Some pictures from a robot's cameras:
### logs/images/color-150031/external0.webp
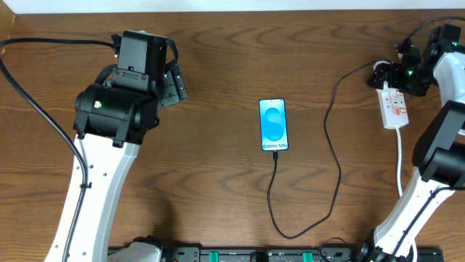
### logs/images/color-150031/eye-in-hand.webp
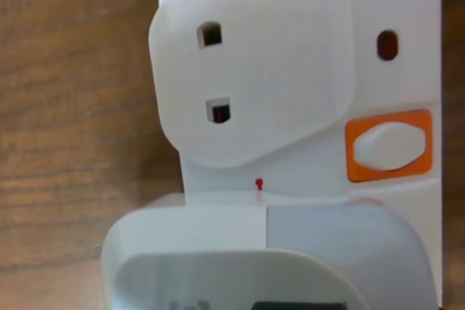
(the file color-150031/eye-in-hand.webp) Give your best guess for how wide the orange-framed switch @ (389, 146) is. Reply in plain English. To fit around the orange-framed switch @ (389, 146), the fingers should spread 0.8 inches.
